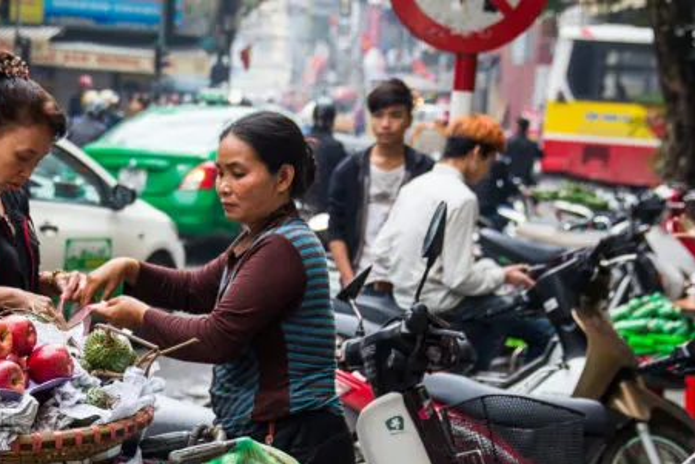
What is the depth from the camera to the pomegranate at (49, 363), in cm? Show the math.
Edges: (25, 362), (74, 362)
True span across the view ~ 9.9 cm
Apparent span = 74 - 25 = 49 px
Focal length ~ 1570 px
Depth = focal length * true span / apparent span = 1570 * 9.9 / 49 = 317.2 cm
